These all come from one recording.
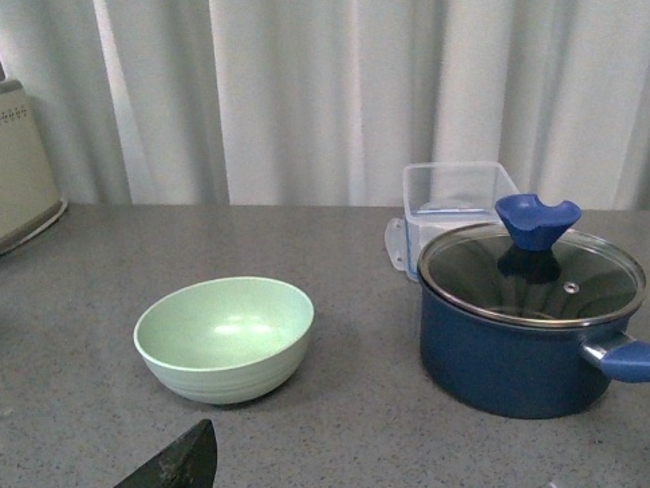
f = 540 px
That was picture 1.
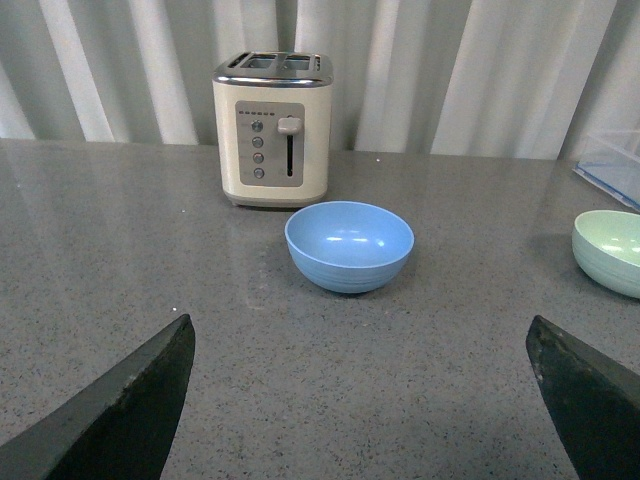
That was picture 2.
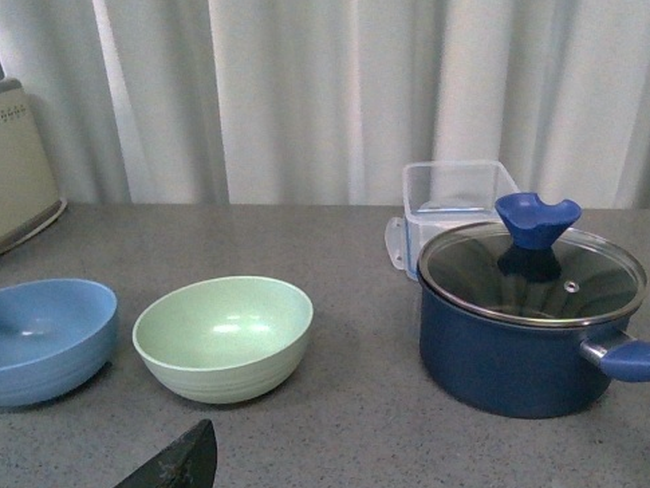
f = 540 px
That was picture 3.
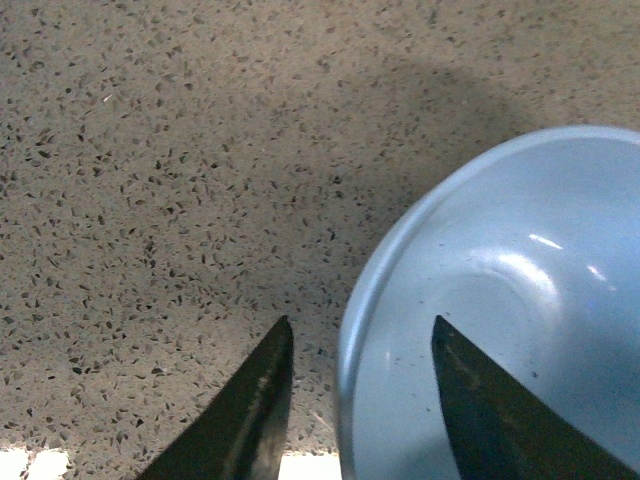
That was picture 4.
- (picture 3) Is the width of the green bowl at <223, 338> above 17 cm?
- No.
